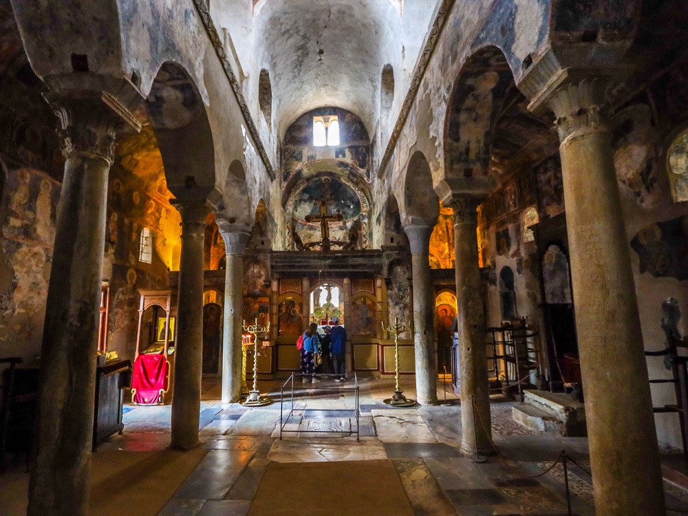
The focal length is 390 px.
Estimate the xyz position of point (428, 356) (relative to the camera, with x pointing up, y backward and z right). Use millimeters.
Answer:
(-2238, -8922, 1943)

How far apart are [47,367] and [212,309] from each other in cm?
1094

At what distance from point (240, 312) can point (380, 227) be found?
693cm

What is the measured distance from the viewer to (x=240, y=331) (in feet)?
31.6

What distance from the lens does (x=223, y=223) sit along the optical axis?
9759 millimetres

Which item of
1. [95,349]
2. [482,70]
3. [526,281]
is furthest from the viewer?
[526,281]

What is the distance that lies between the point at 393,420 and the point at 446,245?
11.7m

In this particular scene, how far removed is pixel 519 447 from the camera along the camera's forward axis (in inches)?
228

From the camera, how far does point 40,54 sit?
12.0 ft

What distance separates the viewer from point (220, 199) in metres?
7.13

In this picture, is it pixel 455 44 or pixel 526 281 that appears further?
pixel 526 281

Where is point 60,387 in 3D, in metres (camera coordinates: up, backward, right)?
(-1.10, -3.38, -2.40)

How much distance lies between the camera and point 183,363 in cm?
623

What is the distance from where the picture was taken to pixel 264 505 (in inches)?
162

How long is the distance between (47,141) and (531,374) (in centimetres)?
1184

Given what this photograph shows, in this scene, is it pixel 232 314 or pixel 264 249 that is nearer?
pixel 232 314

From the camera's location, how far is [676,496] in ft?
13.7

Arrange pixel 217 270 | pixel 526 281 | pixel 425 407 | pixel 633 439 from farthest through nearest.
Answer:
pixel 217 270
pixel 526 281
pixel 425 407
pixel 633 439

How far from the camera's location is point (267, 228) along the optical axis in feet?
46.8

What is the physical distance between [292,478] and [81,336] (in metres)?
2.91

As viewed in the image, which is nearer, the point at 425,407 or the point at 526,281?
the point at 425,407

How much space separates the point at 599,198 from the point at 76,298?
15.1 feet

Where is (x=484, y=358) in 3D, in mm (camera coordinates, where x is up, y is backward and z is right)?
(-1485, -5743, 2075)
